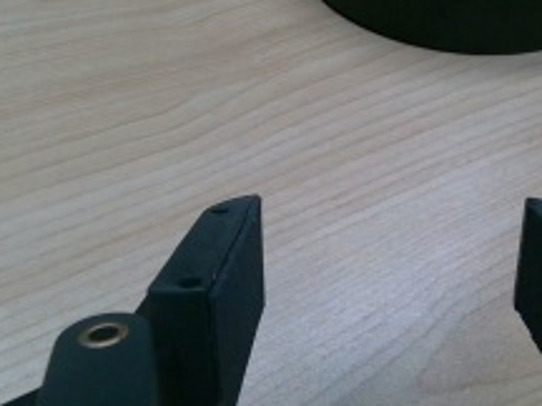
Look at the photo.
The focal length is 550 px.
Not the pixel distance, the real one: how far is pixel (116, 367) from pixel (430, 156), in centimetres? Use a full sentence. The estimated distance from pixel (430, 156) to pixel (116, 367) is 14.1 cm.
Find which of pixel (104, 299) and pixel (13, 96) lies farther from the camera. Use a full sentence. Depth comparison of pixel (104, 299) and pixel (13, 96): the farther is pixel (13, 96).
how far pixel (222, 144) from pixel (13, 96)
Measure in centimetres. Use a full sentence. The direct distance between pixel (222, 144) and pixel (13, 96) works out to 8.1 cm.
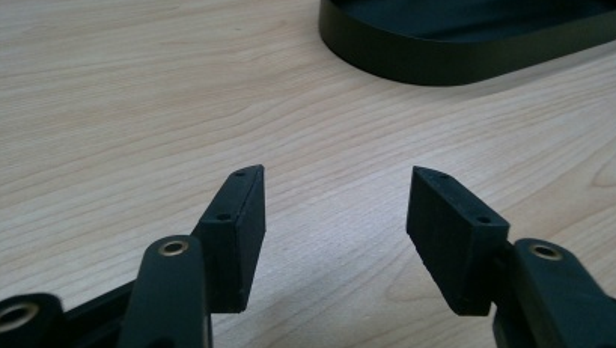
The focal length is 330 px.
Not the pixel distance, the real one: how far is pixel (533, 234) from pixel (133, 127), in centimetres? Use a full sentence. The estimated distance from pixel (133, 127) to pixel (533, 234) is 20.8 cm.
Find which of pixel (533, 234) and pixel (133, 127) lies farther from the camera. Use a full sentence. Depth comparison of pixel (533, 234) and pixel (133, 127): the farther is pixel (133, 127).
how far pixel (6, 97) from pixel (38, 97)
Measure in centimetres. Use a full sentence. The direct distance between pixel (6, 97) and pixel (38, 97) works out to 1.8 cm.
